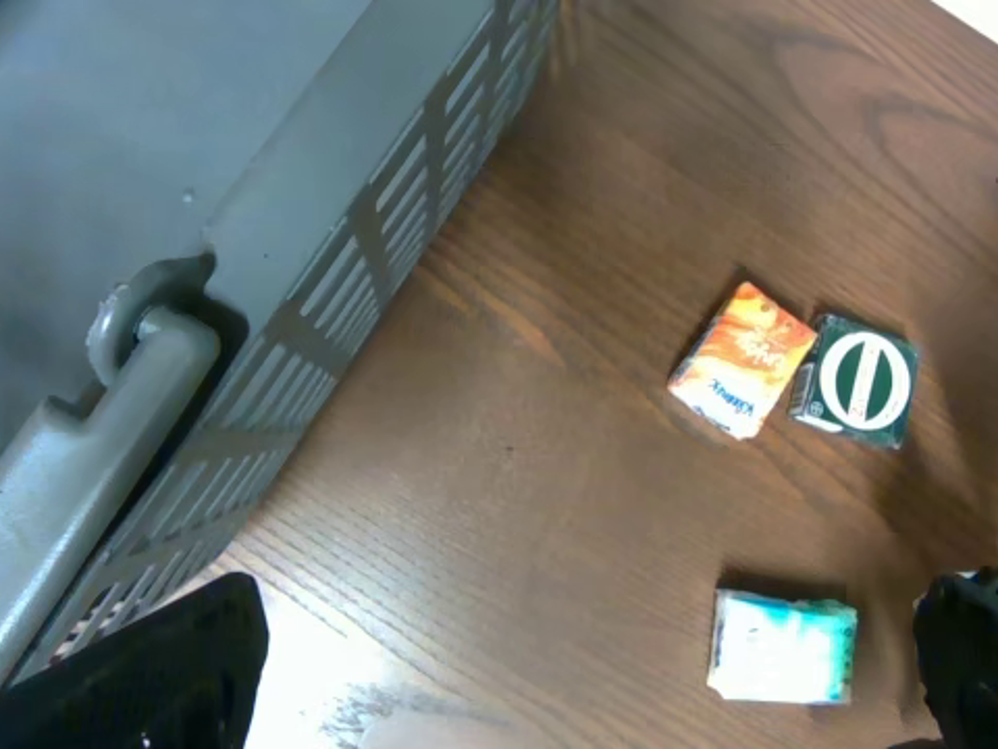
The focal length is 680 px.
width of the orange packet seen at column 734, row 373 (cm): 5
